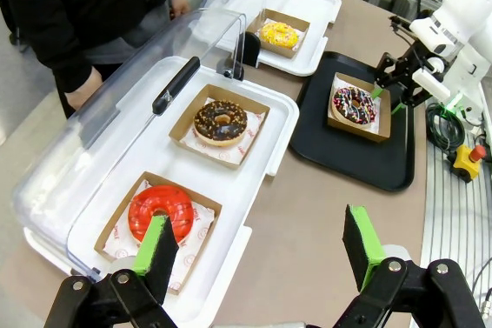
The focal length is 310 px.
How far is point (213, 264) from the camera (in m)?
0.406
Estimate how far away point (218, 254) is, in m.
0.416
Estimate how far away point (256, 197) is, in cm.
48.8
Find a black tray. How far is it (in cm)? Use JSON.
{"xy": [383, 164], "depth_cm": 55.8}
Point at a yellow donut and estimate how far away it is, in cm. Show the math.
Location: (279, 34)
Endpoints: (261, 30), (298, 38)
Size in the image = √((298 − 261)² + (38 − 30)²) = 38 px
Real size ≈ 9.0 cm
Depth = focal length × real size / size in the image = 310 × 9.0 / 38 = 73.4 cm
